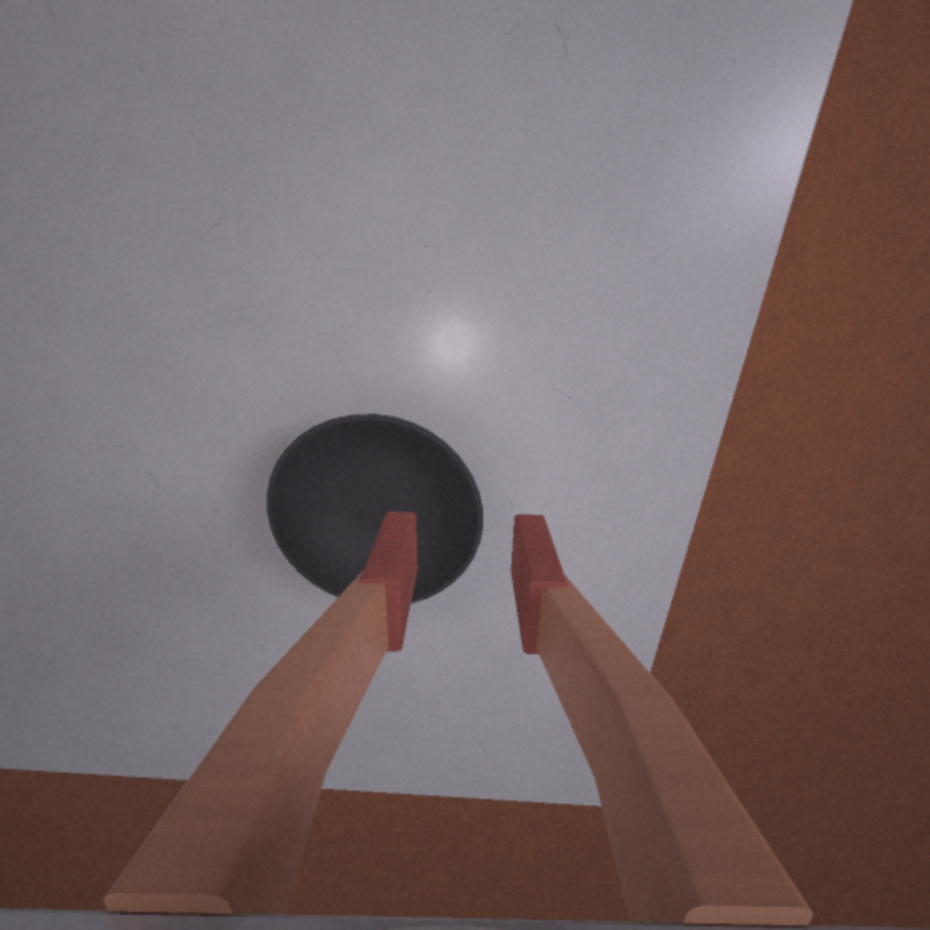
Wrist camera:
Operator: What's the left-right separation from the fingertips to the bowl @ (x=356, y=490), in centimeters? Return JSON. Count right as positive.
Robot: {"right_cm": -7.1}
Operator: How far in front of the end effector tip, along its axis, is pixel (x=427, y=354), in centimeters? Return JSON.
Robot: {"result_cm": 13.0}
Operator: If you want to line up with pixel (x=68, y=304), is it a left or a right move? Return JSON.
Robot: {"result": "left"}
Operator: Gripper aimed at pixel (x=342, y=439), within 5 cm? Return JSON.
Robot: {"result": false}
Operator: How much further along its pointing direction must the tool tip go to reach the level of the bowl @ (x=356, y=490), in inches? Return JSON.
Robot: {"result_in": 5.0}
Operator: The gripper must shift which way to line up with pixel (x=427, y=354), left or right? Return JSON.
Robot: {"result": "left"}
